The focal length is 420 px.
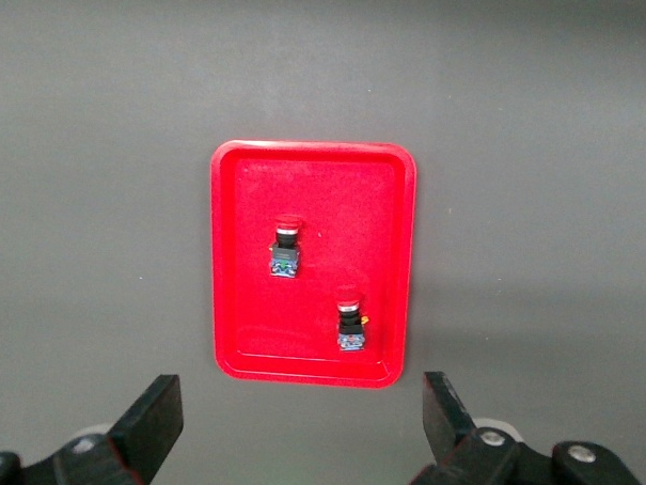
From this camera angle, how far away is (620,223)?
1.731 feet

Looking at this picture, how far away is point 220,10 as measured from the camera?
1.739ft

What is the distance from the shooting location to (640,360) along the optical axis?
0.557 m

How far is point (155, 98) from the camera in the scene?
558 millimetres

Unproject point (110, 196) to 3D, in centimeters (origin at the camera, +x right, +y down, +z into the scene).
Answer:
(-30.1, -6.6, 58.9)

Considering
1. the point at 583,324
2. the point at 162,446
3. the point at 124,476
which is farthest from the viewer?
the point at 583,324

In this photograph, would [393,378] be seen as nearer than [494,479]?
No

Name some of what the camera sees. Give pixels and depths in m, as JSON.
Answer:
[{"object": "red tray", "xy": [241, 302], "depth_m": 0.598}]

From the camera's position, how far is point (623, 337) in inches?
21.79

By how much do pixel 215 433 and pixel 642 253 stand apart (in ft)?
2.168

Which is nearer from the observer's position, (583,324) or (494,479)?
(494,479)

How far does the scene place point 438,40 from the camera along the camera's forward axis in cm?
51.1

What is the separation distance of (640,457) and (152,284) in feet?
2.454

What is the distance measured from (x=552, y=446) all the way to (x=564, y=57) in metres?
0.534

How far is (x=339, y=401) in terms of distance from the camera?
611 millimetres

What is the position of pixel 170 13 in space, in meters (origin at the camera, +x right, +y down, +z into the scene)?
(-0.198, -0.297, 0.537)

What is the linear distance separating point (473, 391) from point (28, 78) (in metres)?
0.760

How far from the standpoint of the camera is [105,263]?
60.9cm
